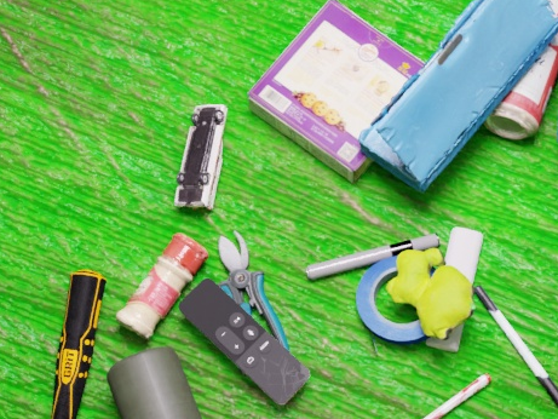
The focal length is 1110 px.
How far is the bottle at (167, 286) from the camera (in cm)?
111.6
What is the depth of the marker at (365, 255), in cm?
114.8
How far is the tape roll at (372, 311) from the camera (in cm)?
112.9
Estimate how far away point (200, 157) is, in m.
1.136
